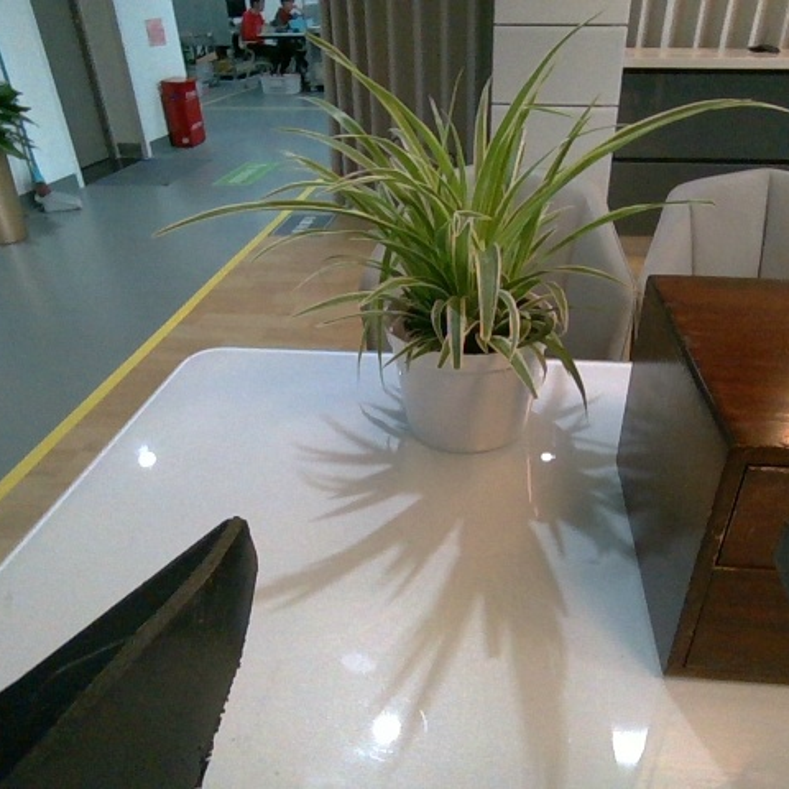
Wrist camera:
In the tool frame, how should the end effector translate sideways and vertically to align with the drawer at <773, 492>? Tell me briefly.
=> Move 7 inches right and 6 inches down.
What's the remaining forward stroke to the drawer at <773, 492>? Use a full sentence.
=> For the fingertips to be even with the drawer at <773, 492>, the arm must advance 8 inches.
